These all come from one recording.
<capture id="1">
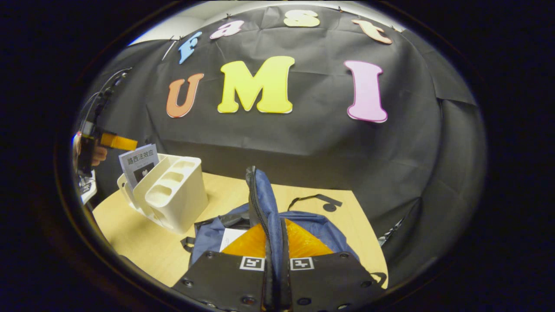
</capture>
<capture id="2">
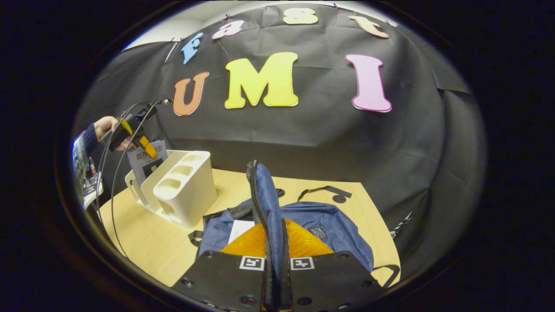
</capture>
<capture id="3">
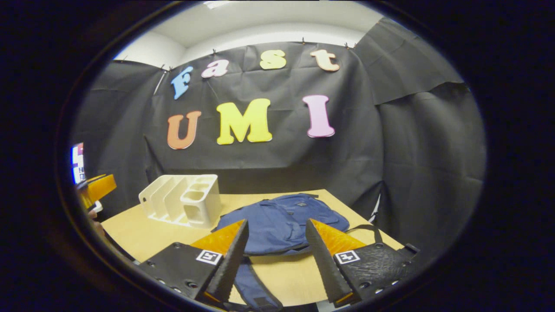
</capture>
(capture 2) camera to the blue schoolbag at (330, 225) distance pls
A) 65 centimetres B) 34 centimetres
B)
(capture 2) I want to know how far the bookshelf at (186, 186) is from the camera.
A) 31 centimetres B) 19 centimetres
A)
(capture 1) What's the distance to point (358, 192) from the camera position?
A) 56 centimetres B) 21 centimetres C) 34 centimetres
A)
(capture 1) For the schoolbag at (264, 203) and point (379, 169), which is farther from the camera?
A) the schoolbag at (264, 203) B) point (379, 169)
B)
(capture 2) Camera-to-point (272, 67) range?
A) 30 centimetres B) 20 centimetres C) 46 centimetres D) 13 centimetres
C)
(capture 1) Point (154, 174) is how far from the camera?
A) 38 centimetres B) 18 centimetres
A)
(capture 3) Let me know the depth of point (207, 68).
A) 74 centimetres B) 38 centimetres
A)
